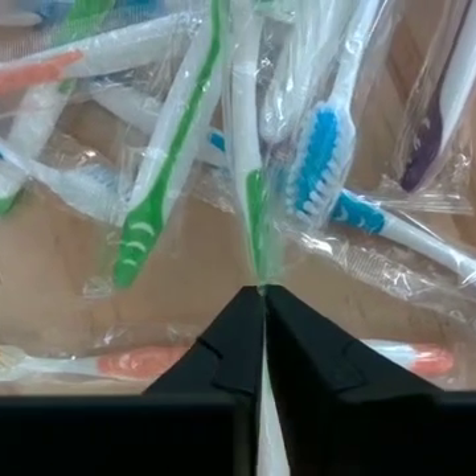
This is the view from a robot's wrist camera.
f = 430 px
Q: Left or right: which lateral move takes the gripper away from the green-accented toothbrush at [45, 98]?
A: Right
Q: The green accent at [146, 213]: which way does the green-accented toothbrush at [45, 98] have to move to get there, right or left?
A: Right
Q: Which vertical image direction should the gripper follow to line up with the green-accented toothbrush at [45, 98]?
A: Up
Q: If the green accent at [146, 213] were slid to the green-accented toothbrush at [45, 98], which way would it move in the image, down or up?
A: Up
